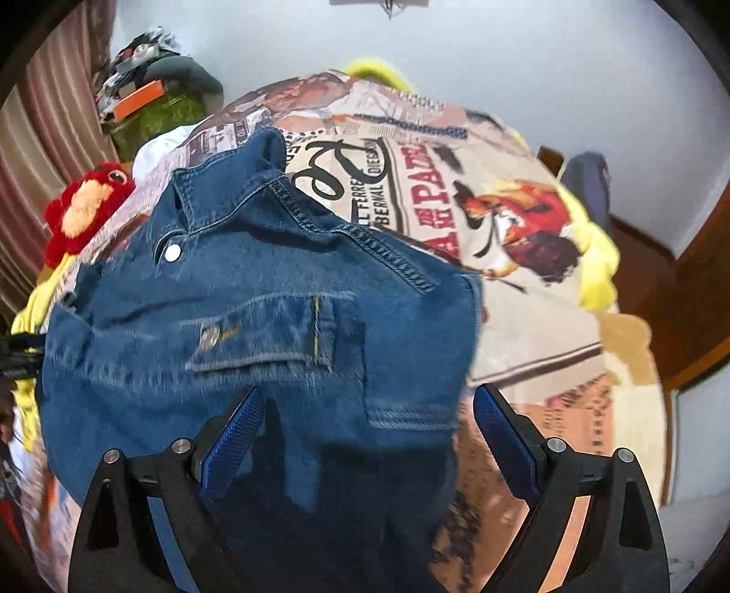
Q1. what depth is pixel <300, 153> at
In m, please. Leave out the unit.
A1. 0.295

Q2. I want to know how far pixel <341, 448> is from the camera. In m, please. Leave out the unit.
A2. 0.129

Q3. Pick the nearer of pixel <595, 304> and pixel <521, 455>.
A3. pixel <521, 455>

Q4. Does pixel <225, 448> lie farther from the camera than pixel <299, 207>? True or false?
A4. false

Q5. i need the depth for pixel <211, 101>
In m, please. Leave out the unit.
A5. 1.133

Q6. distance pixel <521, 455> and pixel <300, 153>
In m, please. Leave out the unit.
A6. 0.348

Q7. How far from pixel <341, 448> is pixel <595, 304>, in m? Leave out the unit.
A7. 0.293

